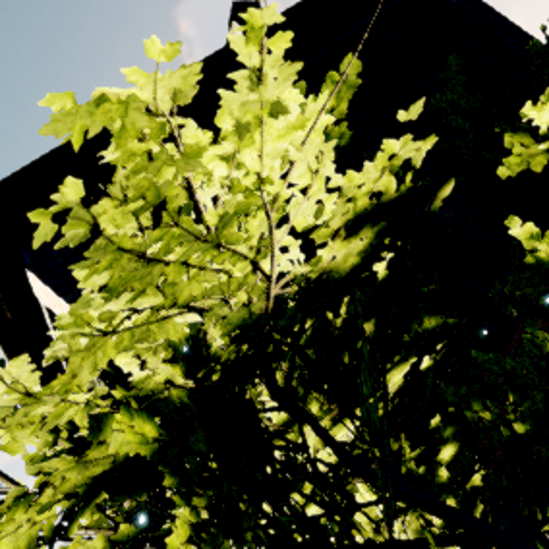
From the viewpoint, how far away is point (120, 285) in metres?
2.48

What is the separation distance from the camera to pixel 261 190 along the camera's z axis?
2544 millimetres

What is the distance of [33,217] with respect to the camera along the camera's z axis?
83.3 inches

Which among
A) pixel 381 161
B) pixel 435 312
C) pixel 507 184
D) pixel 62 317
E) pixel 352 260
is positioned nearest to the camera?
pixel 62 317

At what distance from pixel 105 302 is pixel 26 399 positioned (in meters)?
0.52

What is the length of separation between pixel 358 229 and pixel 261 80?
106cm

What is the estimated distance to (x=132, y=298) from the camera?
256 cm

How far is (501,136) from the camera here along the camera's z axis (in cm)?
771

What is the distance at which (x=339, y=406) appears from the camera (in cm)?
488

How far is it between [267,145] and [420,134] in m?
9.83

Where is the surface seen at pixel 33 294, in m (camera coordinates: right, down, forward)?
(-3.64, 0.31, 10.27)

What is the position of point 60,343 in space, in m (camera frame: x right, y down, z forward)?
(-0.80, 0.26, 2.52)

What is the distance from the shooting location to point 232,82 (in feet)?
35.4

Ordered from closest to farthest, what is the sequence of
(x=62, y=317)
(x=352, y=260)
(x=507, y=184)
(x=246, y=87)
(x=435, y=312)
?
(x=246, y=87) → (x=62, y=317) → (x=352, y=260) → (x=435, y=312) → (x=507, y=184)

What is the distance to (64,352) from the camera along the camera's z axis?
8.40ft

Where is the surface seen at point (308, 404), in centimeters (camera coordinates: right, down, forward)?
(32, 111, 527)

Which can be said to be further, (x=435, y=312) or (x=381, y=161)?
(x=435, y=312)

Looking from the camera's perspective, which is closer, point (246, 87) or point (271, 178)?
point (246, 87)

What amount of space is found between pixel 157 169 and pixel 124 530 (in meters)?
2.52

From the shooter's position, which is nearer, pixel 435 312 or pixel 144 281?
pixel 144 281

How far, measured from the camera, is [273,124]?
7.74 ft

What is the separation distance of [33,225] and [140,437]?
23.0 ft

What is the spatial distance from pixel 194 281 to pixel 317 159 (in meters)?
0.73
